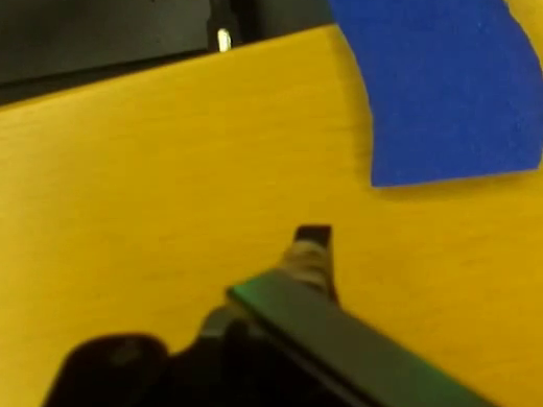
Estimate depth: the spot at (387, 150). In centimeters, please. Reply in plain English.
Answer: Seen from the camera, the spot at (387, 150) lies at a depth of 28.8 centimeters.
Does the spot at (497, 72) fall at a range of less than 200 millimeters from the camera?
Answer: no
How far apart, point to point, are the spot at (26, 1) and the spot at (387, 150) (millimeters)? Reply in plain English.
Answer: The actual distance between the spot at (26, 1) and the spot at (387, 150) is close to 307 millimeters.
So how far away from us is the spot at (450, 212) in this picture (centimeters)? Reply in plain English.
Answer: From the viewpoint of this photo, the spot at (450, 212) is 30.2 centimeters away.
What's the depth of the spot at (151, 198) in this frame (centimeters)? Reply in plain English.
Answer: In camera coordinates, the spot at (151, 198) has a depth of 32.8 centimeters.
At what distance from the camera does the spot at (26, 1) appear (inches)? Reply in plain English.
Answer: The range from the camera to the spot at (26, 1) is 19.7 inches.
